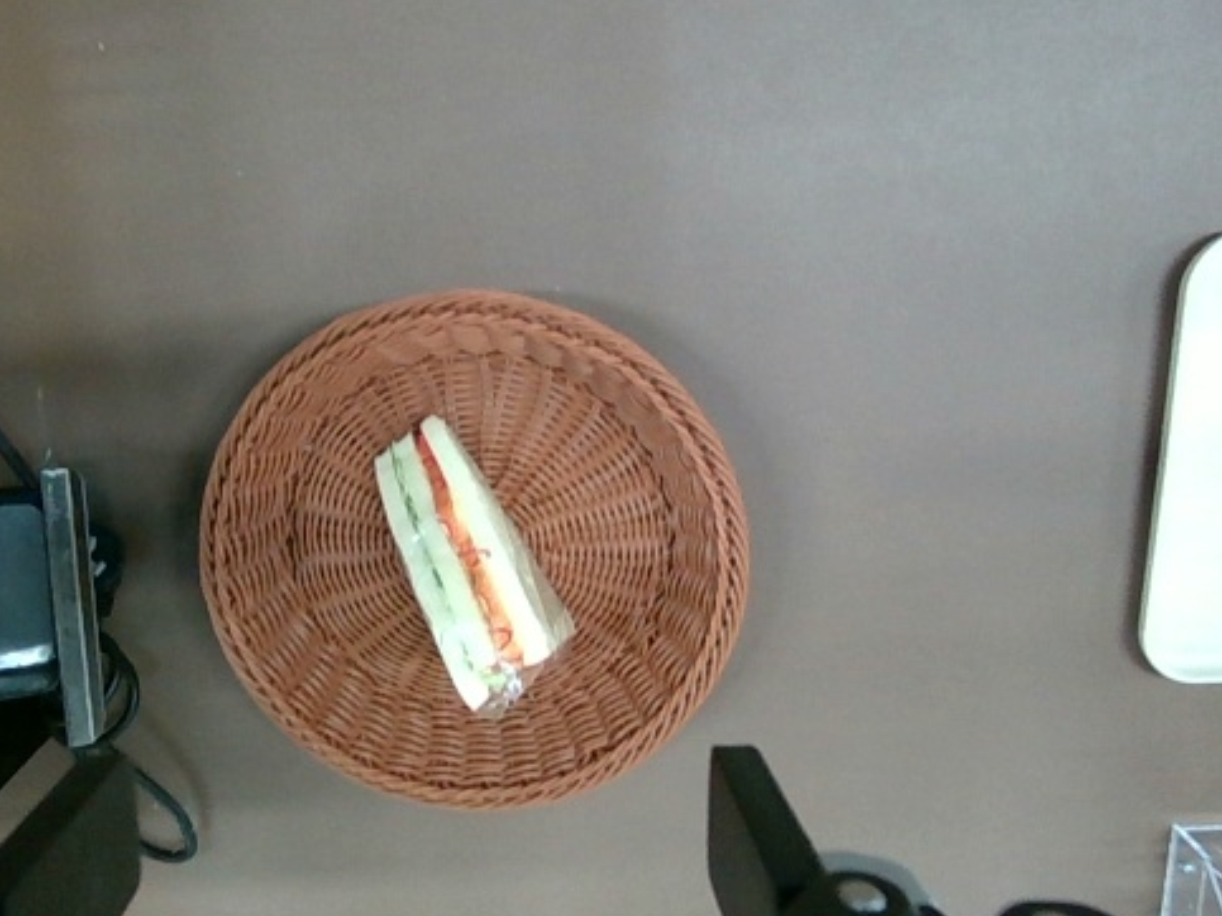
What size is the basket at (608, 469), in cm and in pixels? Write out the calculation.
Actual span ~ 28.9 cm
Edge pixels: (201, 549), (747, 549)
Apparent span = 747 - 201 = 546 px
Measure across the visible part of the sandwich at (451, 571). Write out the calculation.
Actual span ~ 5.9 cm
Edge pixels: (415, 594), (516, 532)
Apparent span = sqrt((516 - 415)**2 + (594 - 532)**2) = 119 px
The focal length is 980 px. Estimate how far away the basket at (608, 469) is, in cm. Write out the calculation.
Depth = focal length * actual span / apparent span = 980 * 28.9 / 546 = 51.9 cm
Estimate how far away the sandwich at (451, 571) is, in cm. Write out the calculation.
Depth = focal length * actual span / apparent span = 980 * 5.9 / 119 = 48.6 cm
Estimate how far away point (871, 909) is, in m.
0.102
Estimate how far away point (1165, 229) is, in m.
0.524
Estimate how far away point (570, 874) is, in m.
0.635
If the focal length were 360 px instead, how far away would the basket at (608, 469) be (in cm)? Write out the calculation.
Depth = focal length * actual span / apparent span = 360 * 28.9 / 546 = 19.1 cm
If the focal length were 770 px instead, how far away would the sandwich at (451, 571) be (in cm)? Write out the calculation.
Depth = focal length * actual span / apparent span = 770 * 5.9 / 119 = 38.2 cm
